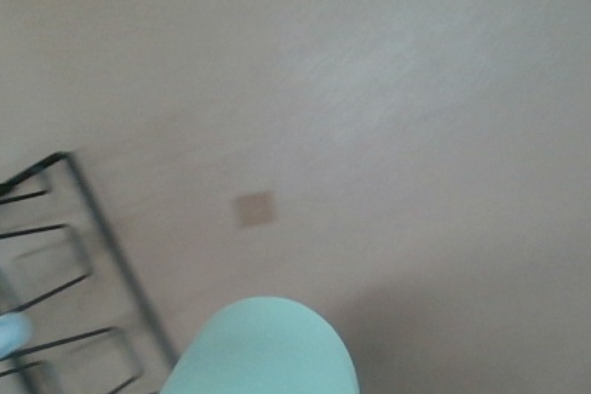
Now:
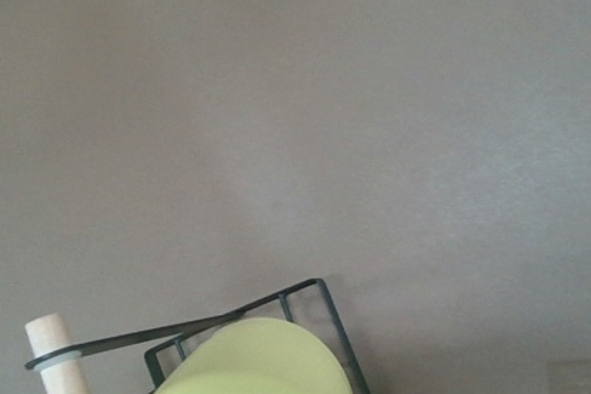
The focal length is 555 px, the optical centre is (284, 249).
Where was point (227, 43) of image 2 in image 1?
out of view
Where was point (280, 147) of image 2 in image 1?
[28, 46]
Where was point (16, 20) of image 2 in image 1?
out of view
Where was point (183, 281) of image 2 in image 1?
out of view
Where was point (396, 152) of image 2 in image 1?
[114, 43]
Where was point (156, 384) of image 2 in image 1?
out of view
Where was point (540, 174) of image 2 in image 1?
[218, 54]
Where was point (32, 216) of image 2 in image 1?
out of view
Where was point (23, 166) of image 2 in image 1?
out of view
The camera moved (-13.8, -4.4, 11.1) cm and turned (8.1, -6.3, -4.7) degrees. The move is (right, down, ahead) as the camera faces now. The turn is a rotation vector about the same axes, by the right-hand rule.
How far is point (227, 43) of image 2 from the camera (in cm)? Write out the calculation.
Same point in image 1: out of view, so can't triangulate
Depth ≈ 36.9 cm
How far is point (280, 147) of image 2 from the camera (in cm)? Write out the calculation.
Same point in image 1: (28, 46)
Lens distortion: small
Without the rotation = (28, 46) rotated by (-8.1, 6.3, 4.7) degrees = (120, 121)
Shift in x = 120 - 280 = -160 px
Pixels from centre = 120 - 284 = -164 px
Depth = (focal length × move right - pixels from centre × move ahead) / shift = (555 × (-13.8) - (-164) × 11.1) / (-160) = (-7659 - (-1820.4)) / (-160) = -5838.6 / (-160) = 36.5 cm
